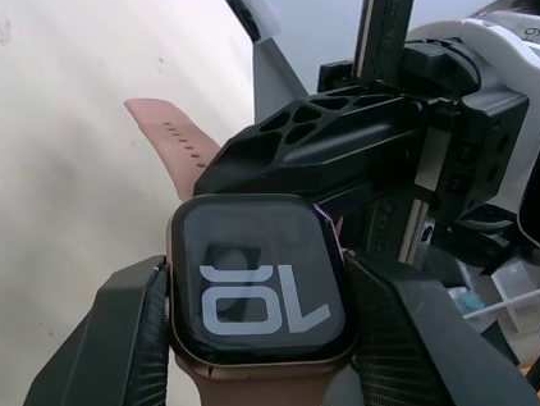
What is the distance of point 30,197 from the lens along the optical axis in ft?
0.544

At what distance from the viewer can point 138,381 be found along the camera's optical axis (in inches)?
2.51

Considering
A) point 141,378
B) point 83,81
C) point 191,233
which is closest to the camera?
point 141,378

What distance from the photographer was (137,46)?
28.9cm

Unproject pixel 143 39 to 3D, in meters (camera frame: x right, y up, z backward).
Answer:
(-0.078, 0.100, -0.300)

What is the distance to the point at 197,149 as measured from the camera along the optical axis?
0.467 feet

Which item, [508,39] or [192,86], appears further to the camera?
[192,86]

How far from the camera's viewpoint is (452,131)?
0.130 meters

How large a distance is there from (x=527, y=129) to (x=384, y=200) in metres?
0.043

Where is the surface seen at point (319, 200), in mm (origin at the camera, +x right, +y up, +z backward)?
(11, 1, -119)

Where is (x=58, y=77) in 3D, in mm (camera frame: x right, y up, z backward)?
(-92, 54, -208)

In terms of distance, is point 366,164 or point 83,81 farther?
point 83,81

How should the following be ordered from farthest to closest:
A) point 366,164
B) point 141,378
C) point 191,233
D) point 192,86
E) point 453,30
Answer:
point 192,86, point 453,30, point 366,164, point 191,233, point 141,378

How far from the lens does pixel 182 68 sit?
0.338 metres

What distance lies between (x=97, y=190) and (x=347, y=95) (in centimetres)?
11.4

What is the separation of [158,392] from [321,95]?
0.278 ft

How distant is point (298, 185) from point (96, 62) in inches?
6.58

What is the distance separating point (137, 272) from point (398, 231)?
94 millimetres

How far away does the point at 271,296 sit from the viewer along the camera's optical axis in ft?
0.297

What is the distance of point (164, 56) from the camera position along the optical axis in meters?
0.318

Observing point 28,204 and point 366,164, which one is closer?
point 366,164

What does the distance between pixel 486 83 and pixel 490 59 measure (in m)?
0.011

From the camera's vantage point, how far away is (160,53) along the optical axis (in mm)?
315
